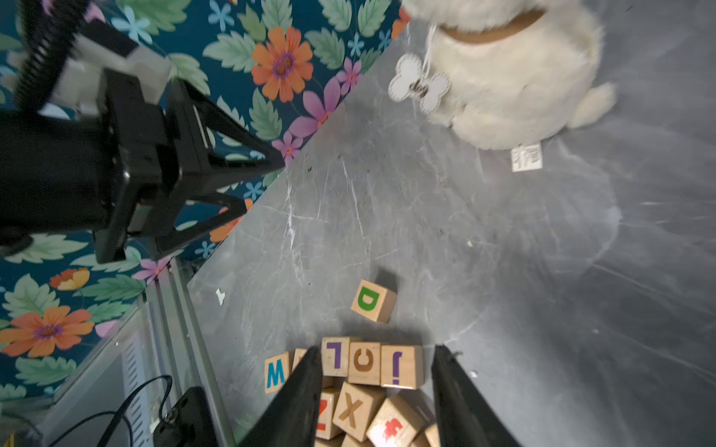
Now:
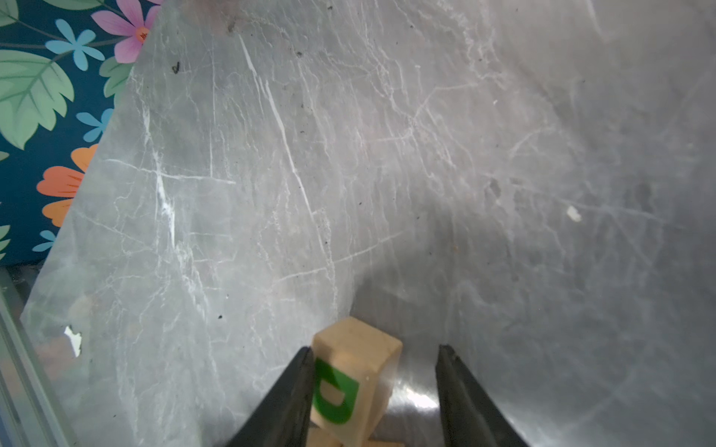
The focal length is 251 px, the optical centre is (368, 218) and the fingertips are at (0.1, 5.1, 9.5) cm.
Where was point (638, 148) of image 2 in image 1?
[494, 221]
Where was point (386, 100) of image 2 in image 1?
[402, 194]
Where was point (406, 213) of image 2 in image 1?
[405, 240]
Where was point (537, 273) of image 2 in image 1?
[454, 266]
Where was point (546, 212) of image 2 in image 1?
[459, 242]
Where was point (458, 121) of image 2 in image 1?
[430, 205]
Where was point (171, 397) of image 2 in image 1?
[273, 326]
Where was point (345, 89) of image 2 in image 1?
[385, 188]
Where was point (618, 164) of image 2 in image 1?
[486, 226]
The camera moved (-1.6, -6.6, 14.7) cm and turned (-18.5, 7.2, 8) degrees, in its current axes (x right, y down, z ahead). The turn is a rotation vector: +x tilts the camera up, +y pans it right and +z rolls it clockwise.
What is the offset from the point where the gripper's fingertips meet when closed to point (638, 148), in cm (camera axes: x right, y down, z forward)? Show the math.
Same point in image 1: (494, 221)
Lens distortion: small
Without the rotation = (494, 221) rotated by (18.5, -7.2, -8) degrees = (456, 124)
Parallax in x = 456 - 638 = -182 px
Pixels from centre = 456 - 368 = 88 px
Depth = (focal length · move right - pixels from centre · move ahead) / parallax = (251 · (-1.6) - 88 · 14.7) / (-182) = (-401.6 - 1293.6) / (-182) = -1695.2 / (-182) = 9.3 cm
Right of the camera ≈ 10.0 cm
Down from the camera ≈ -2.4 cm
Offset = (right, down, depth) - fingertips = (10.0, -2.4, 9.3) - (0.1, 5.1, 9.5) = (9.9, -7.5, -0.2) cm
Between the fingers? no
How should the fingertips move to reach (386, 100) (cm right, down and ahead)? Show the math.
Same point in image 1: (402, 194)
Lens distortion: small
Without the rotation = (402, 194) rotated by (18.5, -7.2, -8) degrees = (362, 104)
Parallax in x = 362 - 386 = -24 px
Pixels from centre = 362 - 368 = -6 px
Depth = (focal length · move right - pixels from centre · move ahead) / parallax = (251 · (-1.6) - (-6) · 14.7) / (-24) = (-401.6 - (-88.2)) / (-24) = -313.4 / (-24) = 13.1 cm
Right of the camera ≈ 0.9 cm
Down from the camera ≈ -5.7 cm
Offset = (right, down, depth) - fingertips = (0.9, -5.7, 13.1) - (0.1, 5.1, 9.5) = (0.8, -10.8, 3.6) cm
Between the fingers? no
